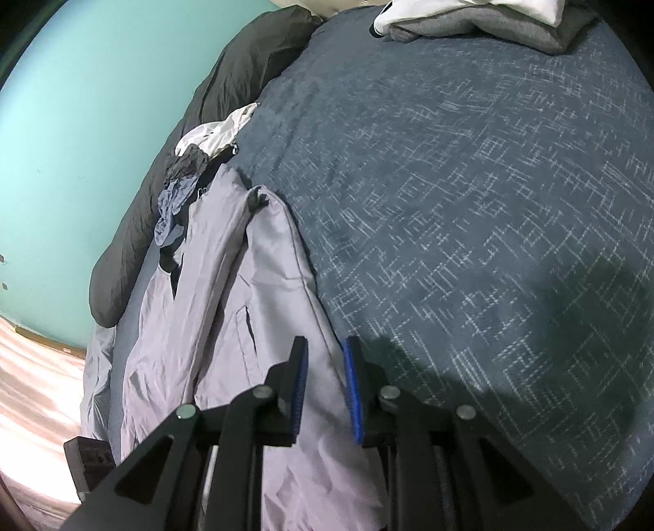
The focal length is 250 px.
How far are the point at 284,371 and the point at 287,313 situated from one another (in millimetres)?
77

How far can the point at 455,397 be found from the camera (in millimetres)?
91

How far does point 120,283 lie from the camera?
0.886m

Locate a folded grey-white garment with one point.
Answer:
(469, 20)

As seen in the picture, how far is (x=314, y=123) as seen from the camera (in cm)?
31.5

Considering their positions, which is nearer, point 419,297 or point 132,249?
point 419,297

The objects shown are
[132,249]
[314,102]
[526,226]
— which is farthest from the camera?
[132,249]

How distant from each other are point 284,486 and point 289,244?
190 mm

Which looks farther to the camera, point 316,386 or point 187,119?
point 187,119

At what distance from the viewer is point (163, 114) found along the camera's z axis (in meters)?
0.787

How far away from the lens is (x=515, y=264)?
0.094 metres

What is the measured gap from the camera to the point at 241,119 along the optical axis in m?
0.667

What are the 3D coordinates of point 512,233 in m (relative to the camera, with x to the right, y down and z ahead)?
(0.094, -0.024, 0.099)

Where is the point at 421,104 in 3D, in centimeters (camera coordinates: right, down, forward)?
(8.9, -16.2, 17.8)

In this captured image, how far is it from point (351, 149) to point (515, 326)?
220 millimetres

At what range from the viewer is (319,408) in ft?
0.389

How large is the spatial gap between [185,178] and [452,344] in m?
0.845

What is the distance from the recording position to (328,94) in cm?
32.8
